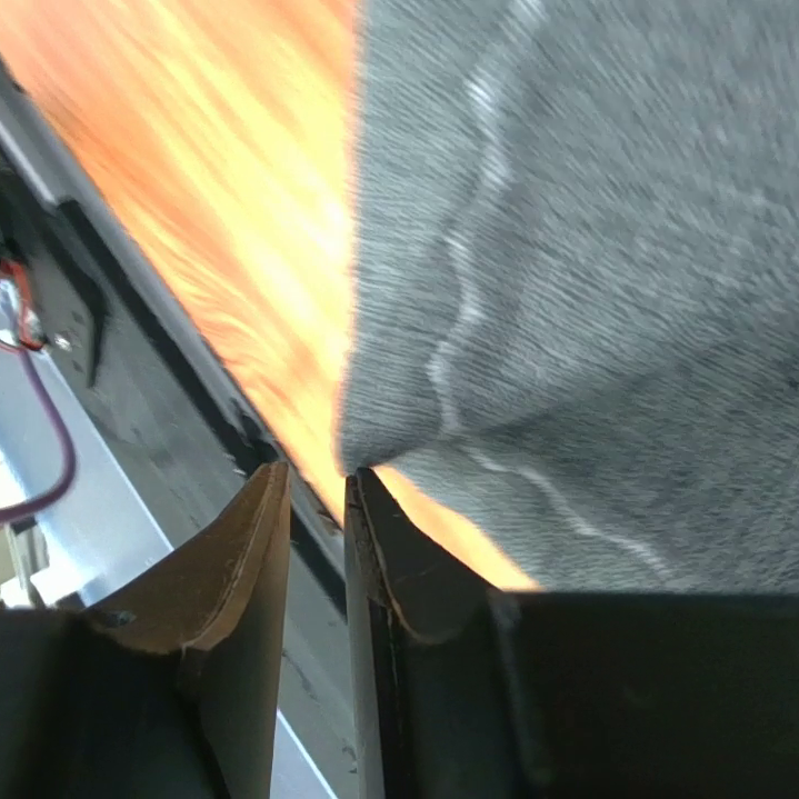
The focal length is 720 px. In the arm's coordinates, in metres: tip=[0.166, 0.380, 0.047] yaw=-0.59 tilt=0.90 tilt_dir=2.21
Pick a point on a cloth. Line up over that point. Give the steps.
Cloth: pixel (693, 372)
Going straight down, the gripper lands at: (388, 436)
Gap right in the picture ≈ 0.053 m
Gap up in the picture ≈ 0.039 m
Picture right, in the arm's axes = (cos(yaw), sin(yaw)) = (cos(-0.59), sin(-0.59)) = (0.831, -0.556)
Picture up, in the arm's axes = (-sin(yaw), cos(yaw)) = (0.556, 0.831)
Move = gap right * picture right + gap up * picture up = 0.053 * (0.831, -0.556) + 0.039 * (0.556, 0.831) = (0.066, 0.003) m
Goal = tip + move = (0.166, 0.380) + (0.066, 0.003) = (0.232, 0.383) m
Length of the move = sqrt(0.066^2 + 0.003^2) = 0.066 m
Lined up before the move (within 0.02 m)? 0.066 >= 0.02, so no
